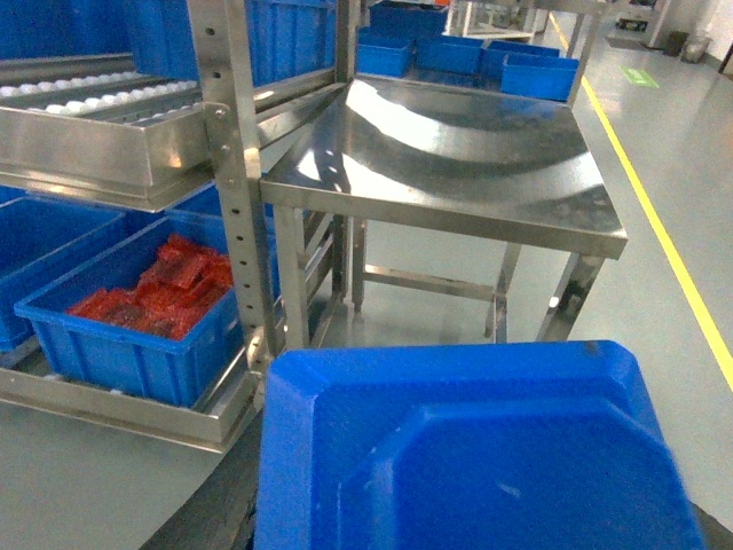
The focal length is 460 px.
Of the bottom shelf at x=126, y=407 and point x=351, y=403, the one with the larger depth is the bottom shelf at x=126, y=407.
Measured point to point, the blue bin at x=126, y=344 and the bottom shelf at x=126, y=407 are 0.15 meters apart.
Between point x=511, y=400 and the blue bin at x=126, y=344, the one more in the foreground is point x=511, y=400.
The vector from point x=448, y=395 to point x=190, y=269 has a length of 1.17 meters.
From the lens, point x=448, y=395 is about 0.07 meters away.
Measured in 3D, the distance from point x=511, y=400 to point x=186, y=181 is 0.63 meters.
